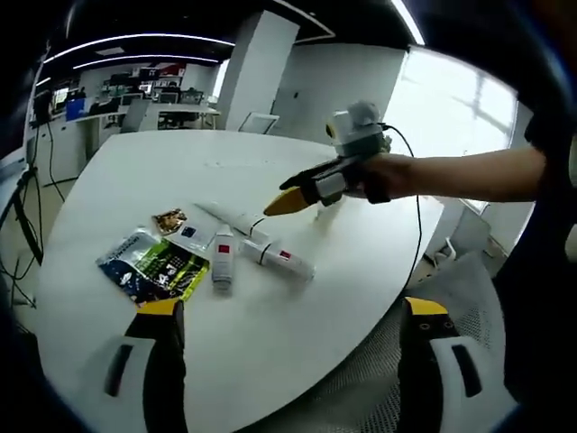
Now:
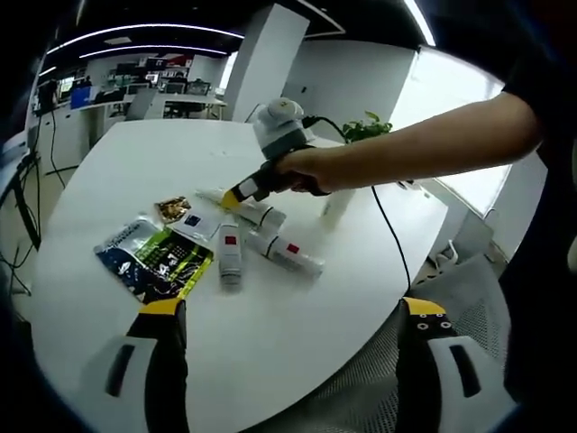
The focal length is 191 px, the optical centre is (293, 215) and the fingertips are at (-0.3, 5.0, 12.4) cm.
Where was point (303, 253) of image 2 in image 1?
[295, 260]
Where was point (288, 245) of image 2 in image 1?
[280, 252]
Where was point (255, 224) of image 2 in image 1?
[245, 233]
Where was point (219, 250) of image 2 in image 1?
[213, 258]
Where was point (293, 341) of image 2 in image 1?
[287, 342]
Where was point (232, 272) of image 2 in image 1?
[222, 278]
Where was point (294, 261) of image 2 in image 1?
[286, 267]
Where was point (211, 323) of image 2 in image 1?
[208, 326]
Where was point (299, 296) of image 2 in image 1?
[293, 299]
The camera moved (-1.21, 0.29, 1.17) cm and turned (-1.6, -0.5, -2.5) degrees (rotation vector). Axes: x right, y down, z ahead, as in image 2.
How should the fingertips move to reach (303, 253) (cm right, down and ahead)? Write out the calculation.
Match in image 1: (295, 260)
Lens distortion: small
Corrected for the turn = (295, 260) rotated by (1.6, 0.5, 2.5) degrees = (295, 254)
Parallax in x = 295 - 303 = -8 px, too small to triangulate
Depth: about 26.8 cm
Right of the camera = (x - centre x) * depth / focal length = (303 - 293) * 26.8 / 191 = 1.4 cm
Down from the camera = (y - centre y) * depth / focal length = (253 - 215) * 26.8 / 191 = 5.3 cm
Offset = (right, down, depth) - fingertips = (1.4, 5.3, 26.8) - (-0.3, 5.0, 12.4) = (1.7, 0.3, 14.4) cm
Between the fingers? no
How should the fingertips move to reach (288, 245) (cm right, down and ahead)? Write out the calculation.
Match in image 1: (280, 252)
Lens distortion: small
Corrected for the turn = (280, 252) rotated by (1.6, 0.5, 2.5) degrees = (280, 246)
Parallax in x = 280 - 288 = -8 px, too small to triangulate
Depth: about 27.1 cm
Right of the camera = (x - centre x) * depth / focal length = (288 - 293) * 27.1 / 191 = -0.7 cm
Down from the camera = (y - centre y) * depth / focal length = (245 - 215) * 27.1 / 191 = 4.3 cm
Offset = (right, down, depth) - fingertips = (-0.7, 4.3, 27.1) - (-0.3, 5.0, 12.4) = (-0.4, -0.7, 14.7) cm
Between the fingers? no
